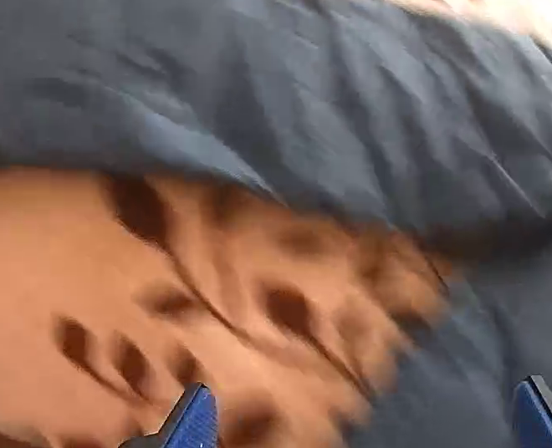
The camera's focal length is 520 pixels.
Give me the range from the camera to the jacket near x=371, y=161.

9.1 inches.

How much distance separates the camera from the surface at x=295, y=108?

9.0 inches.

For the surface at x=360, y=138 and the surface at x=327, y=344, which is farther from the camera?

The surface at x=360, y=138.

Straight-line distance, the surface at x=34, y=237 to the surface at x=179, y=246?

2.3 inches.

